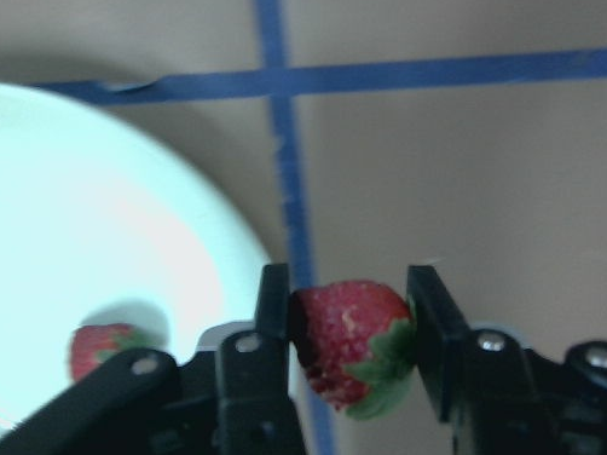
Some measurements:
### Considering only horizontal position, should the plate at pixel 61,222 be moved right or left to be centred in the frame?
right

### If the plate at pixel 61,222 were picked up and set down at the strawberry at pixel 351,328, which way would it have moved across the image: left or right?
right

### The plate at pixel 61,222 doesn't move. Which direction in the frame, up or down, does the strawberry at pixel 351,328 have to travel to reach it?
up

